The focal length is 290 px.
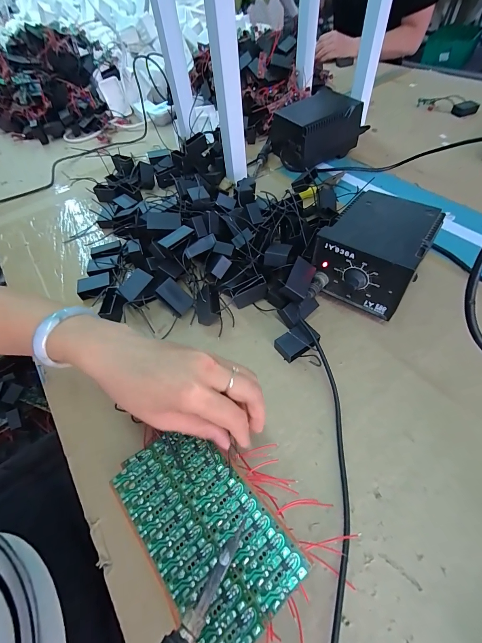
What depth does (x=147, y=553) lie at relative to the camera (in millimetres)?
230

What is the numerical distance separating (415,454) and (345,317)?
0.170 m

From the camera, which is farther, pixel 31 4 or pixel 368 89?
pixel 31 4

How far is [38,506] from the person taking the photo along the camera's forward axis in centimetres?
61.8

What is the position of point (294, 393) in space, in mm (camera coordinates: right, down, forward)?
(60, 81, 324)

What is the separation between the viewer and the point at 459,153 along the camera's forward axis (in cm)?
55.7

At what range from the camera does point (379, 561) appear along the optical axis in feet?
0.766

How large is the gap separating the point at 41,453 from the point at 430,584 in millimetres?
784

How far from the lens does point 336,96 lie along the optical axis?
0.586m

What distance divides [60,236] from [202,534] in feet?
1.748

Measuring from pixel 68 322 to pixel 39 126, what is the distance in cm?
83.4

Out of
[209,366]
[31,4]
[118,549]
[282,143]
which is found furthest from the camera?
[31,4]

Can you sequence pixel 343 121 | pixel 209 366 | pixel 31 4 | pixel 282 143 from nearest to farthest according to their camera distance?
pixel 209 366, pixel 343 121, pixel 282 143, pixel 31 4

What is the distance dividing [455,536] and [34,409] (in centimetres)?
88.5

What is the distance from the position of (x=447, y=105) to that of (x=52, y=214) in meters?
0.920

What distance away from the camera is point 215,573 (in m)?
0.186

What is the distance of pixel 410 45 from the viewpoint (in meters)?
1.029

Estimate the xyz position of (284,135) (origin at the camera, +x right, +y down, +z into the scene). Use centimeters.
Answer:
(8.9, -37.8, 58.8)

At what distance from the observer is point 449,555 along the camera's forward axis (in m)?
0.232

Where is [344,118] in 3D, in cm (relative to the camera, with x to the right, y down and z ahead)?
(19.7, -38.6, 55.0)

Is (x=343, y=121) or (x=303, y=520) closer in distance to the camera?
(x=303, y=520)

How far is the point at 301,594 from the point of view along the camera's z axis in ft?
0.737

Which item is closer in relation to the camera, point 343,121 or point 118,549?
point 118,549
